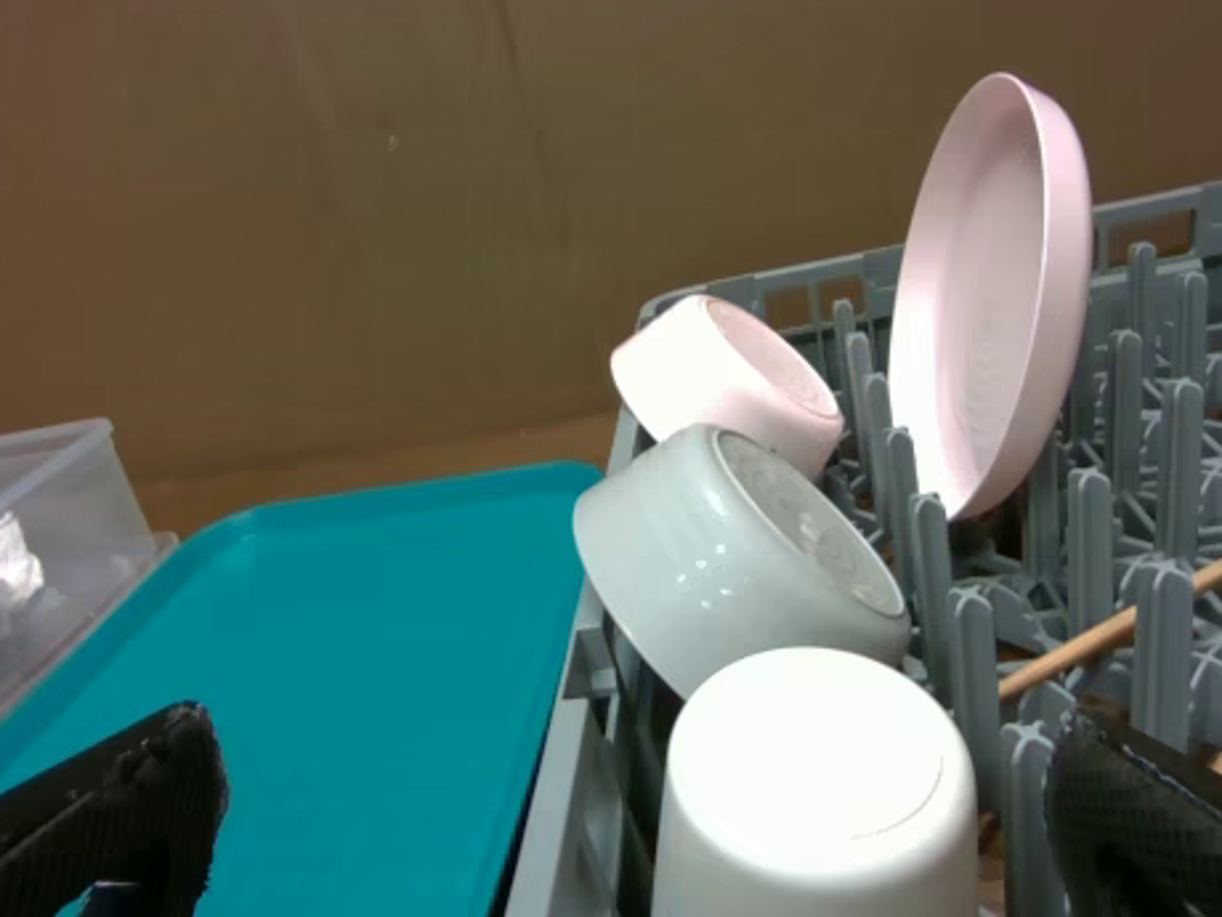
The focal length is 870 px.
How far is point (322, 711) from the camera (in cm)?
40.7
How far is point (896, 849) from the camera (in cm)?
13.9
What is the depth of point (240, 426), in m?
0.722
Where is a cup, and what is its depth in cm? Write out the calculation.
Pixel: (811, 785)
Opposite edges: (665, 781), (973, 781)
Apparent size = 973 − 665 = 308 px
Physical size ≈ 5.4 cm
Depth = focal length × physical size / apparent size = 870 × 5.4 / 308 = 15.3 cm
